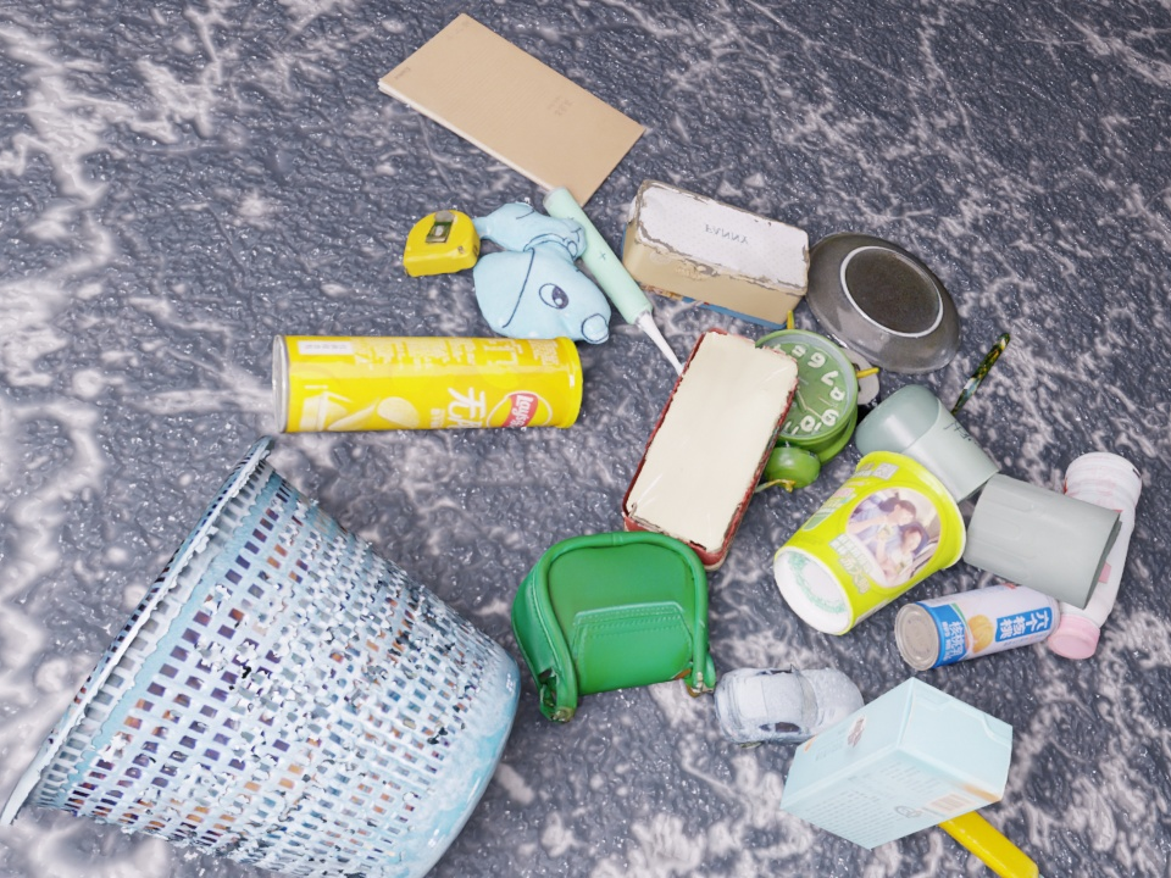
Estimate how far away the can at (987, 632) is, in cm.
90.9
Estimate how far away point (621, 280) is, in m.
0.958
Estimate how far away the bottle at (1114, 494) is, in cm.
99.2
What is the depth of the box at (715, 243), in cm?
101.9
